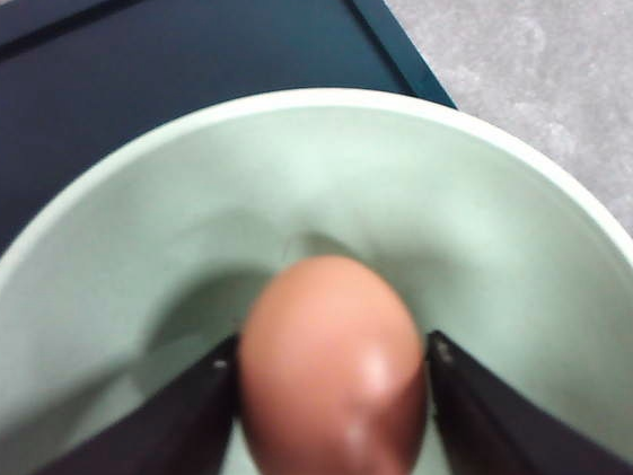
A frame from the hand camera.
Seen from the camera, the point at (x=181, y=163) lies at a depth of 99 mm.
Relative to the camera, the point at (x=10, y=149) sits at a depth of 148 mm.
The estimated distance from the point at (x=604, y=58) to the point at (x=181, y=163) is 171 mm.
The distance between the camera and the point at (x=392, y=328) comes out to 109 mm.
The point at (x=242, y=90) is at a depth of 162 mm.
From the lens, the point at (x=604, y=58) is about 189 mm away.
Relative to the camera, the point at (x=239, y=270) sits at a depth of 135 mm.
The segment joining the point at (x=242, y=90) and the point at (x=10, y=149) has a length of 67 mm.
